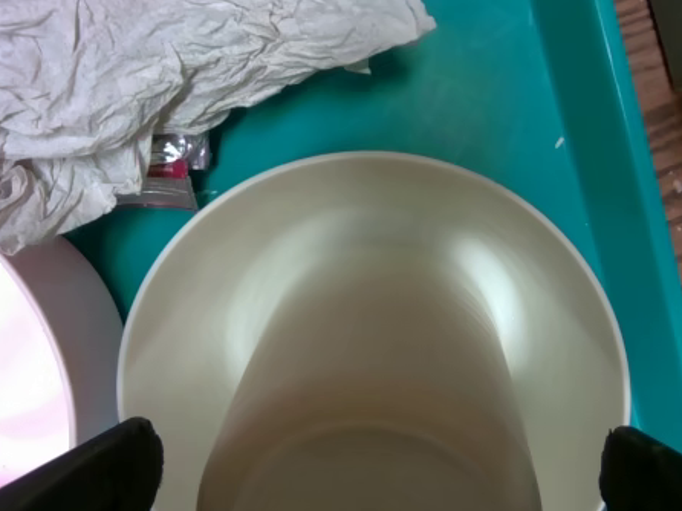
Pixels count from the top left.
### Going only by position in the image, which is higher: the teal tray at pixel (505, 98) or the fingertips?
The teal tray at pixel (505, 98).

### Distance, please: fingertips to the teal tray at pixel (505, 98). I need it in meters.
0.105 m.

